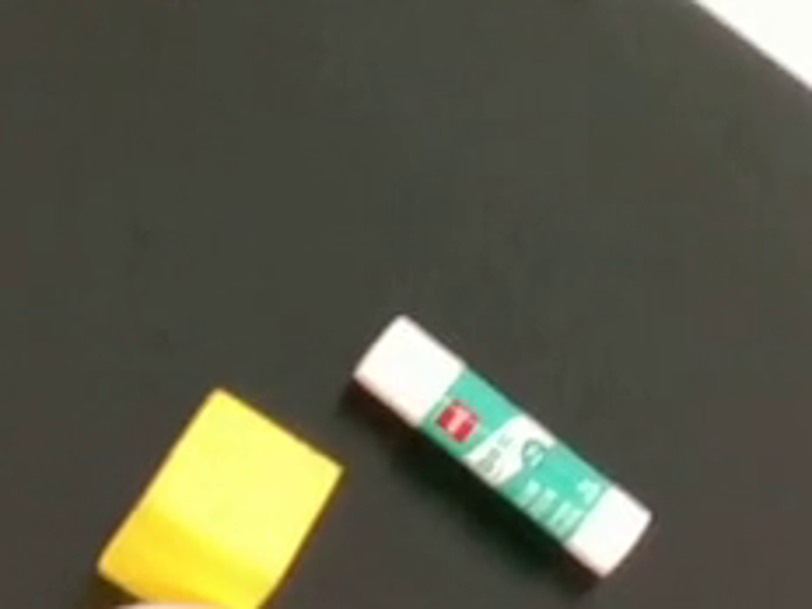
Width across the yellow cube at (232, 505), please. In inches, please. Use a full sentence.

The real width of the yellow cube at (232, 505) is roughly 1.4 in.

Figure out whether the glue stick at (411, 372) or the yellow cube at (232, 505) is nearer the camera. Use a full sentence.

Weighing the yellow cube at (232, 505) against the glue stick at (411, 372) for camera distance, the nearer is the yellow cube.

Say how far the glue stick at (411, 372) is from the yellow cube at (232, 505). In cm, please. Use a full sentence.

distance from the glue stick at (411, 372) to the yellow cube at (232, 505) is roughly 8.6 cm

